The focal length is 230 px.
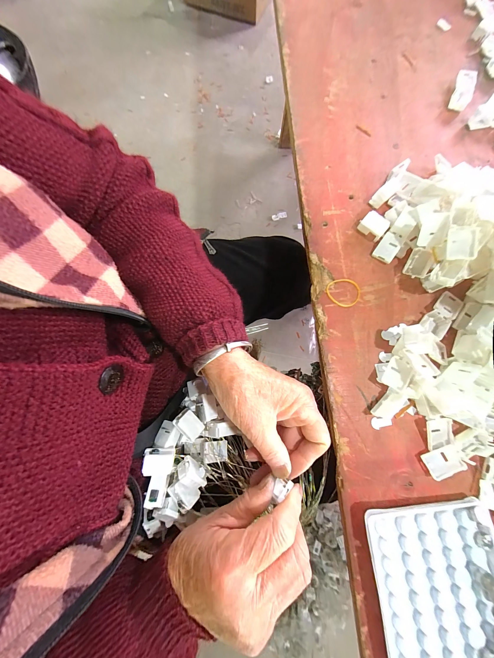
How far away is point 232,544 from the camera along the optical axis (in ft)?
0.51

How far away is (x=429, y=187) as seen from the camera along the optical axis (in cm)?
21.7

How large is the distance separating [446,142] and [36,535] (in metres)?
0.50

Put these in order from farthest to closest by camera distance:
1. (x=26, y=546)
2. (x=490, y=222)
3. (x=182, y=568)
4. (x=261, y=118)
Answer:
(x=261, y=118) → (x=490, y=222) → (x=182, y=568) → (x=26, y=546)

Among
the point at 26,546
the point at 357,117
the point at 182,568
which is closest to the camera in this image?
the point at 26,546

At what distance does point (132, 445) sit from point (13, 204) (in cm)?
17.3

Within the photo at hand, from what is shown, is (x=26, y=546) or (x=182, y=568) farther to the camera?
(x=182, y=568)

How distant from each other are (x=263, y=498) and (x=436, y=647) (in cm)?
14.9

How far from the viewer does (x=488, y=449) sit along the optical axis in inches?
7.34

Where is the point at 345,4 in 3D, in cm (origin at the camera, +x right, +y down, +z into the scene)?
(13.9, -45.9, 32.5)

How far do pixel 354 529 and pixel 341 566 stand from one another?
0.54 meters

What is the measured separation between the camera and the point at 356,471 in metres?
0.19

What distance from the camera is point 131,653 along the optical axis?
160 millimetres

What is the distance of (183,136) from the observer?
3.194 feet

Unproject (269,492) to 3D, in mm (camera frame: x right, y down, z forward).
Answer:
(18, 129, 182)

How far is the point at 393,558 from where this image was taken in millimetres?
170

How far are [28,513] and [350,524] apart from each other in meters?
0.21

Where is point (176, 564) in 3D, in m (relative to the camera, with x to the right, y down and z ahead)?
(-0.054, 0.178, 0.174)

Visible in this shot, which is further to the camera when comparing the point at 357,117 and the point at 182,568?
the point at 357,117

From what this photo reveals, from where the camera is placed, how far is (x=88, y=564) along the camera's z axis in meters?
0.13

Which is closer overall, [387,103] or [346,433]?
[346,433]

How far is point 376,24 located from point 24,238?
508 millimetres

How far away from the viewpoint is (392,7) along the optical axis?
32.8 centimetres
